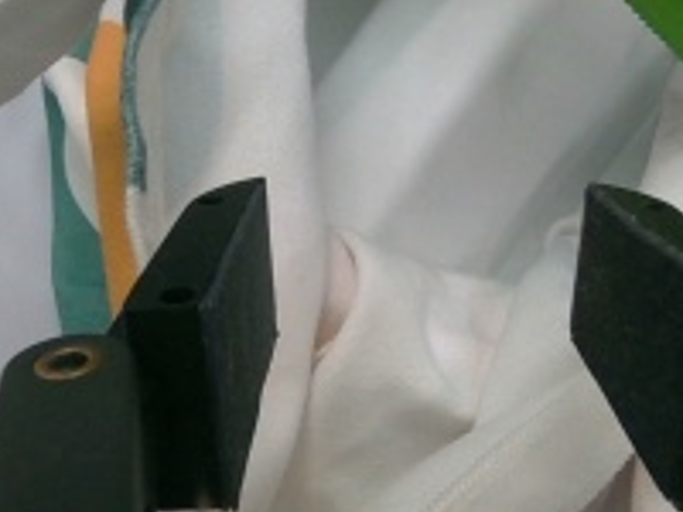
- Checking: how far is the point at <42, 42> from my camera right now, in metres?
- It's roughly 0.139 metres from the lens.
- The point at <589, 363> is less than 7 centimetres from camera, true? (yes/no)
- No.
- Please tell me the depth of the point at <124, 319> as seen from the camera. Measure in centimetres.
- The camera is 7.9 centimetres from the point at <124, 319>.
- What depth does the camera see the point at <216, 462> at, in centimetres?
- About 8.3 centimetres from the camera.
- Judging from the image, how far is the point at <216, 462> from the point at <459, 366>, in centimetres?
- About 10.1 centimetres apart.
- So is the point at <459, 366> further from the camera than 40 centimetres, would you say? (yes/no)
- No.
